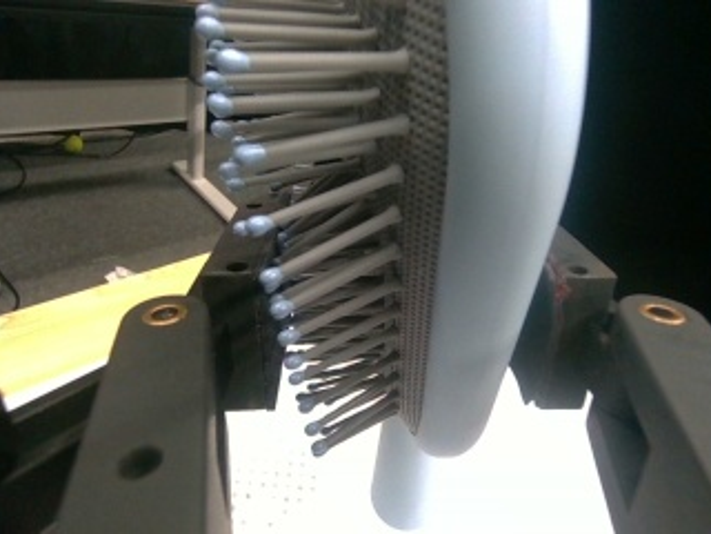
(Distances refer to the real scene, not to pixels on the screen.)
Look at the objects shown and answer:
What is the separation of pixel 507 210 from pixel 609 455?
0.143 feet

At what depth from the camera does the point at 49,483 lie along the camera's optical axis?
0.065 meters

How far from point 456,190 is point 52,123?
66.94 inches

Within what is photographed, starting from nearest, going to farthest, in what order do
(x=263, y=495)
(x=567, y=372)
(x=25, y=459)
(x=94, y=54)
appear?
(x=25, y=459) < (x=567, y=372) < (x=263, y=495) < (x=94, y=54)

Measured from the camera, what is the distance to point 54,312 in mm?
408

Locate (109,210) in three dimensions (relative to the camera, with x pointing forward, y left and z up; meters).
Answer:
(1.577, 0.799, 0.184)

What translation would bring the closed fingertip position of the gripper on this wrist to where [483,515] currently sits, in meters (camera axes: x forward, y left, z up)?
(0.226, -0.083, -0.178)

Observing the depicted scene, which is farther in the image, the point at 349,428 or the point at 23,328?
the point at 23,328

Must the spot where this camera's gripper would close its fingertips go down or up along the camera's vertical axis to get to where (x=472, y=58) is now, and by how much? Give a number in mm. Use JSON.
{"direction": "up", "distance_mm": 20}

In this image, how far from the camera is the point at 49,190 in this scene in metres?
1.587

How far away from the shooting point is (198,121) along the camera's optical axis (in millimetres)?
1657

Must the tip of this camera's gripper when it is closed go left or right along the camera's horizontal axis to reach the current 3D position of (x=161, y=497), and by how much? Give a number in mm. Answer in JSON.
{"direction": "left", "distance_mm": 26}

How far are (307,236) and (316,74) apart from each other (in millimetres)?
27

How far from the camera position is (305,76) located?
0.231 feet

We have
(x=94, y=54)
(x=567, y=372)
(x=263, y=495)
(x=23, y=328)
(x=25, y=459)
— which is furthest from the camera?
(x=94, y=54)

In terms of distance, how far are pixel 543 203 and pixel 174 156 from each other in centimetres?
205.8

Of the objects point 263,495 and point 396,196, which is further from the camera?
point 263,495

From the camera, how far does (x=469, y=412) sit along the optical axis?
0.292 feet

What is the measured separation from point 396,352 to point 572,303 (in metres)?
0.032

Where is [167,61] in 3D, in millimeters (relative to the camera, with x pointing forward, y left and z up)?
(1675, 650, 713)

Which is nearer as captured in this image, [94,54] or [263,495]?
[263,495]

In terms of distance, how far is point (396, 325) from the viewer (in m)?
0.088

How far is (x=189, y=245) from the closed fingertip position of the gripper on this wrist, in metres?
1.511

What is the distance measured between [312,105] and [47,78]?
1.681 meters

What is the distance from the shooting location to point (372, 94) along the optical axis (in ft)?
0.237

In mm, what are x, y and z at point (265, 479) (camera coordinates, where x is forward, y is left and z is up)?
(314, 58, -138)

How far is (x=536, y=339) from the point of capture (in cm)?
8.9
